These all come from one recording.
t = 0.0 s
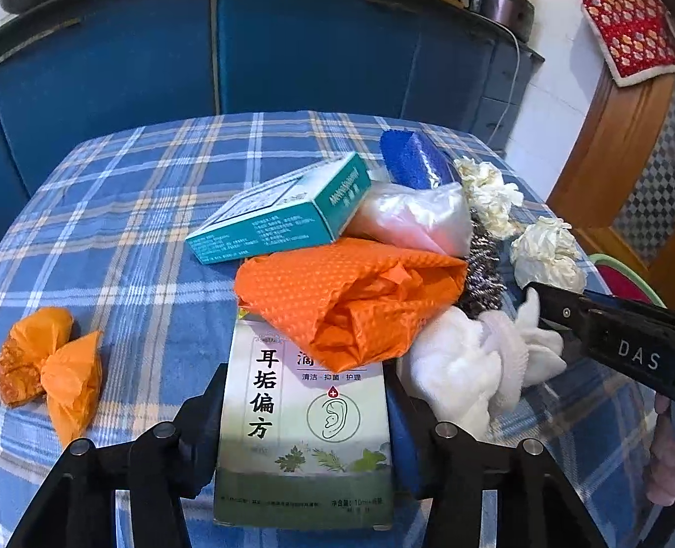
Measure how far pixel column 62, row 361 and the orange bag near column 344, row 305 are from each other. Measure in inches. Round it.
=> My estimate is 5 inches.
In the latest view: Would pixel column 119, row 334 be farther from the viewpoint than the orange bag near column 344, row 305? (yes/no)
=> yes
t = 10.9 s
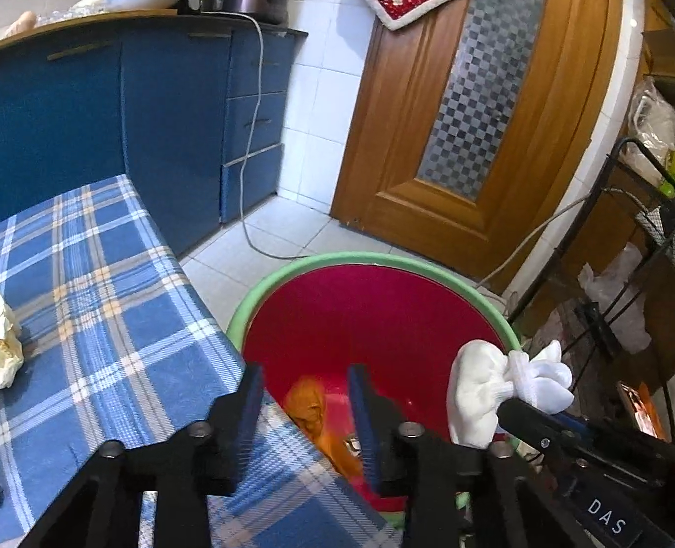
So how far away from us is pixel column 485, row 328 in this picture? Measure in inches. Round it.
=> Approximately 11 inches.
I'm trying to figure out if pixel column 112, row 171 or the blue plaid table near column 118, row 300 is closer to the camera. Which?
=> Pretty sure it's the blue plaid table near column 118, row 300.
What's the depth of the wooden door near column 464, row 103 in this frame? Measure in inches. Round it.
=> Maybe 35 inches.
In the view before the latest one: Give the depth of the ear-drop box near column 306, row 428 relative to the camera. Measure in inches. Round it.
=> I'd say 3 inches.
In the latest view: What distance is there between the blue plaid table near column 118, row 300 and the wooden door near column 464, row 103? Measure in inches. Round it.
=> It's about 44 inches.
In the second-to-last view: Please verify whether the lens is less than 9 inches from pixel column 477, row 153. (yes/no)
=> no
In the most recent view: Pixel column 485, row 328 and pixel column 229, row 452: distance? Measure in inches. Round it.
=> About 10 inches.
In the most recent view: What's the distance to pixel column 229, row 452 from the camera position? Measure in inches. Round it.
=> 3 inches, roughly.
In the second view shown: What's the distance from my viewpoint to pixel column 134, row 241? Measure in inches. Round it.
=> It's 8 inches away.
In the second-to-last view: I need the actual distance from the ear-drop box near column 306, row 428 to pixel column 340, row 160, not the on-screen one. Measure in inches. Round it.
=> About 4 inches apart.
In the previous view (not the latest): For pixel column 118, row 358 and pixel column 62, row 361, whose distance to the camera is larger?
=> I'd go with pixel column 118, row 358.
